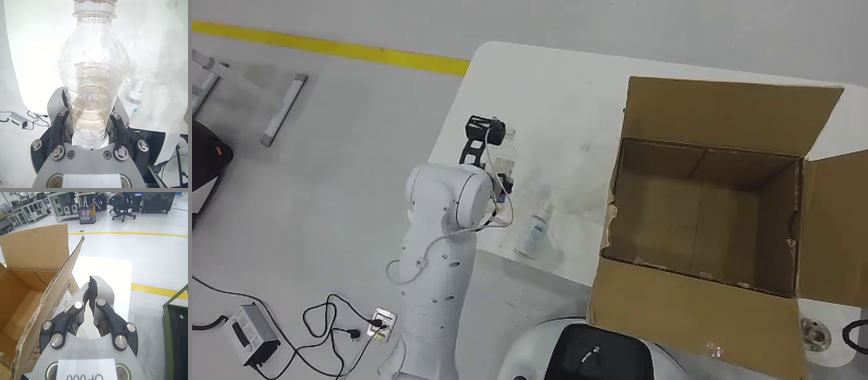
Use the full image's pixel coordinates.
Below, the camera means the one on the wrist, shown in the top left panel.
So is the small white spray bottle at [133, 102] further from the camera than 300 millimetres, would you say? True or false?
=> false
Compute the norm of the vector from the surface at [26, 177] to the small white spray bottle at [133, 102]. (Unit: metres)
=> ~2.673 metres
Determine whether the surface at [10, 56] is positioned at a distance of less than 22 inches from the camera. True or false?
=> false
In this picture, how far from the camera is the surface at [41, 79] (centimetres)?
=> ~24.6 centimetres
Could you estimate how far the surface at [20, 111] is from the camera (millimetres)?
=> ~1106 millimetres
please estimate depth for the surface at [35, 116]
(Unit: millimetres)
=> ~1104 millimetres
